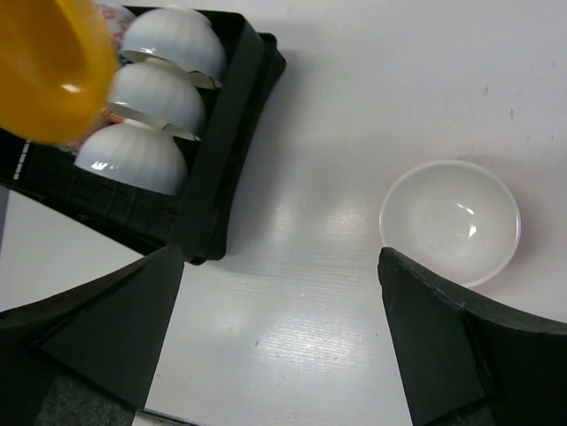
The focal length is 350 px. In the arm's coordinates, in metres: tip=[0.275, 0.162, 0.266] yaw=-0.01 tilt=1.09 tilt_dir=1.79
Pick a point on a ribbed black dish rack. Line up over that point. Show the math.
Ribbed black dish rack: at (144, 219)
Going straight down, the gripper lands at: (381, 264)
Offset right in the picture: about -0.314 m
Offset up in the picture: about 0.062 m
Picture right, in the arm's axes = (cos(yaw), sin(yaw)) = (cos(-0.01), sin(-0.01)) = (1.000, -0.010)
Picture up, in the arm's axes = (-sin(yaw), cos(yaw)) = (0.010, 1.000)
Move = offset right * picture right + offset up * picture up = -0.314 * (1.000, -0.010) + 0.062 * (0.010, 1.000) = (-0.313, 0.065) m
Target = tip + move = (0.275, 0.162) + (-0.313, 0.065) = (-0.038, 0.227) m
Length of the move = sqrt((-0.313)^2 + 0.065^2) = 0.320 m
Lined up to begin with (within 0.02 m)? 0.320 >= 0.02, so no
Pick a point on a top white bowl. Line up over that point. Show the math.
Top white bowl: at (449, 215)
Going straight down, the gripper lands at: (381, 264)
Offset right in the picture: about 0.071 m
Offset up in the picture: about 0.050 m
Picture right, in the arm's axes = (cos(yaw), sin(yaw)) = (cos(-0.01), sin(-0.01)) = (1.000, -0.010)
Picture up, in the arm's axes = (-sin(yaw), cos(yaw)) = (0.010, 1.000)
Move = offset right * picture right + offset up * picture up = 0.071 * (1.000, -0.010) + 0.050 * (0.010, 1.000) = (0.071, 0.049) m
Target = tip + move = (0.275, 0.162) + (0.071, 0.049) = (0.346, 0.211) m
Length of the move = sqrt(0.071^2 + 0.049^2) = 0.086 m
Lined up to begin with (within 0.02 m)? 0.086 >= 0.02, so no
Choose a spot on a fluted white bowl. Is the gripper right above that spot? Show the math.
Fluted white bowl: at (135, 155)
Going straight down, the gripper lands at: (381, 264)
Offset right in the picture: about -0.214 m
Offset up in the picture: about 0.106 m
Picture right, in the arm's axes = (cos(yaw), sin(yaw)) = (cos(-0.01), sin(-0.01)) = (1.000, -0.010)
Picture up, in the arm's axes = (-sin(yaw), cos(yaw)) = (0.010, 1.000)
Move = offset right * picture right + offset up * picture up = -0.214 * (1.000, -0.010) + 0.106 * (0.010, 1.000) = (-0.213, 0.108) m
Target = tip + move = (0.275, 0.162) + (-0.213, 0.108) = (0.062, 0.270) m
Length of the move = sqrt((-0.213)^2 + 0.108^2) = 0.239 m
Lined up (within 0.02 m)? 0.239 >= 0.02, so no
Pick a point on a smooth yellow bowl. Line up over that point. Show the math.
Smooth yellow bowl: at (58, 62)
Going straight down, the gripper lands at: (381, 264)
Offset right in the picture: about -0.161 m
Offset up in the picture: about 0.128 m
Picture right, in the arm's axes = (cos(yaw), sin(yaw)) = (cos(-0.01), sin(-0.01)) = (1.000, -0.010)
Picture up, in the arm's axes = (-sin(yaw), cos(yaw)) = (0.010, 1.000)
Move = offset right * picture right + offset up * picture up = -0.161 * (1.000, -0.010) + 0.128 * (0.010, 1.000) = (-0.160, 0.130) m
Target = tip + move = (0.275, 0.162) + (-0.160, 0.130) = (0.115, 0.292) m
Length of the move = sqrt((-0.160)^2 + 0.130^2) = 0.206 m
Lined up to begin with (within 0.02 m)? 0.206 >= 0.02, so no
